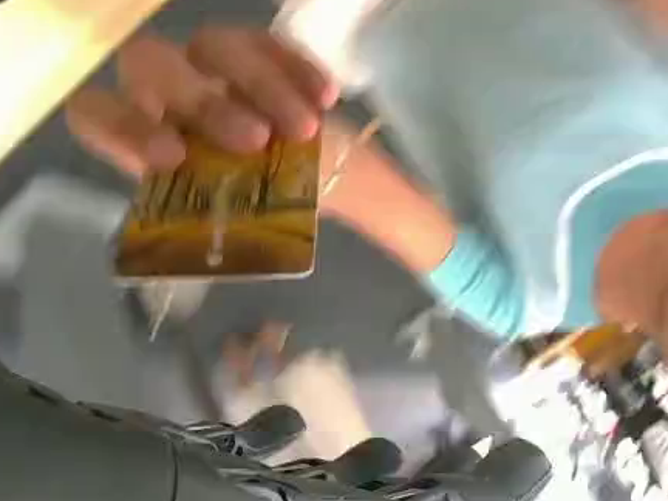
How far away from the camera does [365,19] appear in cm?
83.1

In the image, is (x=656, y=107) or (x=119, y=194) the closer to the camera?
(x=656, y=107)

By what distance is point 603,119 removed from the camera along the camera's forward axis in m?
0.661

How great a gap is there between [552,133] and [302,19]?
341 mm

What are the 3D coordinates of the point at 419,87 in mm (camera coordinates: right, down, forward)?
(102, -191, 790)

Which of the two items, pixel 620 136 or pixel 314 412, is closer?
pixel 620 136

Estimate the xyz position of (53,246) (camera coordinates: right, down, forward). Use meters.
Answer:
(-0.671, -0.007, 1.663)

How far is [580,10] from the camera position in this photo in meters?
0.688

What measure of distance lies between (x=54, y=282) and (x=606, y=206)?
130.6 cm

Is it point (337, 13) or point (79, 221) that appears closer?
point (337, 13)

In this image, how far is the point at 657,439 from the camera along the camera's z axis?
3567 millimetres

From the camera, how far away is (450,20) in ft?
2.482

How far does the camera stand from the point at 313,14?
822 millimetres

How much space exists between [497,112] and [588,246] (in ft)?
0.565

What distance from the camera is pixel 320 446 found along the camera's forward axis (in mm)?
2453

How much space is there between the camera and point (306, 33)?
843 mm

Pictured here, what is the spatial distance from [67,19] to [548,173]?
1.505 feet
